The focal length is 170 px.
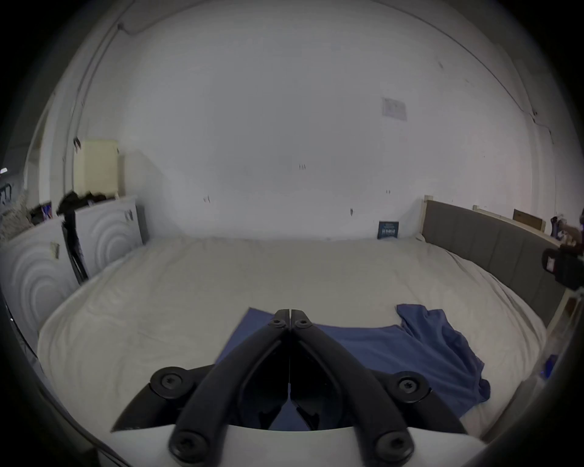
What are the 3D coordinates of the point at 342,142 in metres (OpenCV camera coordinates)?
(0.315, -0.588, 0.971)

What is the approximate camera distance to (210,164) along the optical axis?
100.0 cm

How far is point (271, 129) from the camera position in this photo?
0.948 meters

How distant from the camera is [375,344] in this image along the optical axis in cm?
33.2

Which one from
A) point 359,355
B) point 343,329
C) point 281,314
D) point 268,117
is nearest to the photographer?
point 281,314

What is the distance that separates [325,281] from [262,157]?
82.3 cm

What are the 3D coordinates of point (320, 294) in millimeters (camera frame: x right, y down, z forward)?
(90, 195, 536)

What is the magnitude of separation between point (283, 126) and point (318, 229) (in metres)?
0.705

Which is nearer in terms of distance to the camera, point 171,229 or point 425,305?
point 425,305

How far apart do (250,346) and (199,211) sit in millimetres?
1218

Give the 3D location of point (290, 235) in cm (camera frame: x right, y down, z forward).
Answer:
(-1.0, 0.6, 114.5)

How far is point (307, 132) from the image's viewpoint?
0.955 meters

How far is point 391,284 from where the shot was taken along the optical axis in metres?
0.564

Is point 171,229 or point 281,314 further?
point 171,229

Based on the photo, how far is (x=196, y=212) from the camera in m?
1.090

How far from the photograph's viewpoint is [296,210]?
1097mm

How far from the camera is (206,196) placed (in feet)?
3.482

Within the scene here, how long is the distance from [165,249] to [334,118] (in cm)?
129.2

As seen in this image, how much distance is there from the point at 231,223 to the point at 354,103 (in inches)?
45.93

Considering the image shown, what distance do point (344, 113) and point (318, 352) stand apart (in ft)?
4.052

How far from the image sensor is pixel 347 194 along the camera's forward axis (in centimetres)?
107.1

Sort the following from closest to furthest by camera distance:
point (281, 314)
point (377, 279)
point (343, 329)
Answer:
point (281, 314), point (343, 329), point (377, 279)

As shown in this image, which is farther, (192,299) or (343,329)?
(192,299)
